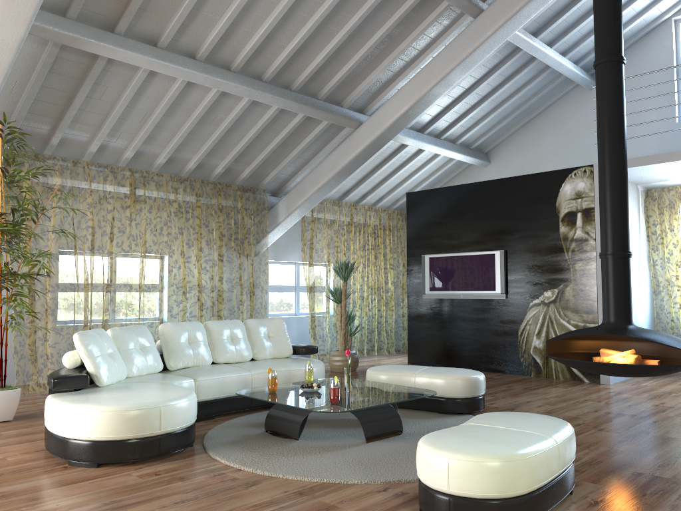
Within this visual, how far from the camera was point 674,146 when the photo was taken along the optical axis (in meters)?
8.01

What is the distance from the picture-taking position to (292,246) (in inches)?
394

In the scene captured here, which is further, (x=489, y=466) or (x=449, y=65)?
(x=449, y=65)

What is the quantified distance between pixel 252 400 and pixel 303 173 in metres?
4.19

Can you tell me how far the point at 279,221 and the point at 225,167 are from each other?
124 cm

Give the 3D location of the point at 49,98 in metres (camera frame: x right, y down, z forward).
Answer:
(-2.90, -1.57, 5.87)

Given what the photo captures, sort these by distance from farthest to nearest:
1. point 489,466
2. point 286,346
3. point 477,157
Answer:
point 477,157, point 286,346, point 489,466

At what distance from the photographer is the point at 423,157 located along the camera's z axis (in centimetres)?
952

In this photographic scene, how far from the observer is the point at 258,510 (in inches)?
113

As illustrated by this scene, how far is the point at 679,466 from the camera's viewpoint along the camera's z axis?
3594 millimetres

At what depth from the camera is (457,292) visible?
828cm

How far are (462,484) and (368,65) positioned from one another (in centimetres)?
552

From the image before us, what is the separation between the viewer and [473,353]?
26.6 feet

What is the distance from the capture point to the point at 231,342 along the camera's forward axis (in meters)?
5.69

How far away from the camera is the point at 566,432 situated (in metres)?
3.05

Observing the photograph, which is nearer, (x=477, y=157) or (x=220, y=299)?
(x=477, y=157)

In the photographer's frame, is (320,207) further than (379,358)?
Yes

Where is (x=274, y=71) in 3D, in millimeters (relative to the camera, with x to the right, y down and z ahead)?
(-729, -2026, 6497)

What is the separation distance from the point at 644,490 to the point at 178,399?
111 inches

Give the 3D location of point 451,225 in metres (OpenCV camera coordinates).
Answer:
(1.59, -0.42, 8.46)

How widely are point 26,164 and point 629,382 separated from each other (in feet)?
32.4

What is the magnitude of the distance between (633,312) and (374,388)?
14.7 feet

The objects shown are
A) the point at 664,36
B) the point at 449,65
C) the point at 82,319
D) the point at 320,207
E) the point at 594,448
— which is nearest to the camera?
the point at 594,448
